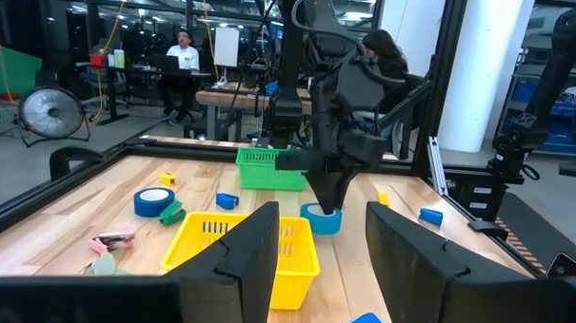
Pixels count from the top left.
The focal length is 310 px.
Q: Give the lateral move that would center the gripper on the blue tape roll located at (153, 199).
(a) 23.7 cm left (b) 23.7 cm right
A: (a)
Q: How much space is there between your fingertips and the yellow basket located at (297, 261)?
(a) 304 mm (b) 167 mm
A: (a)
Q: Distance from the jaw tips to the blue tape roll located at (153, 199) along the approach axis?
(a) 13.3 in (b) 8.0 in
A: (a)
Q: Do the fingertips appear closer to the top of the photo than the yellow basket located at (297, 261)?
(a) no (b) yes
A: (b)
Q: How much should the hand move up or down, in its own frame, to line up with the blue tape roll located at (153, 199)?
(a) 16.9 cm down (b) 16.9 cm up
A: (a)
